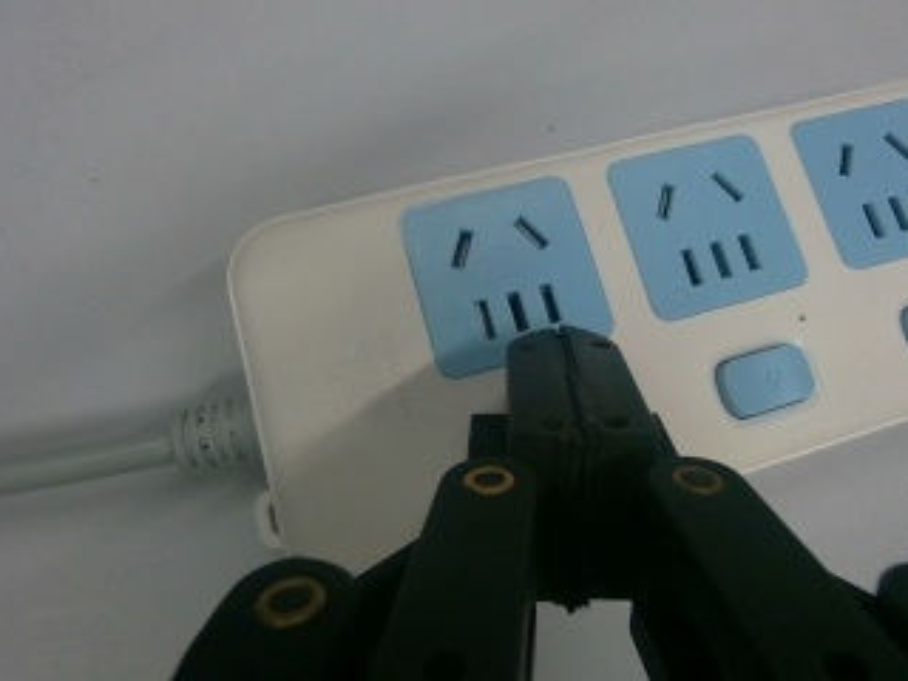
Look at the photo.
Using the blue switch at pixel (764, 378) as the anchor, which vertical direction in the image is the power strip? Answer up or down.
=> up
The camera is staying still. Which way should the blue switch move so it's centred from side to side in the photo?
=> left
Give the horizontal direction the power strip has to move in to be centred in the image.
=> left
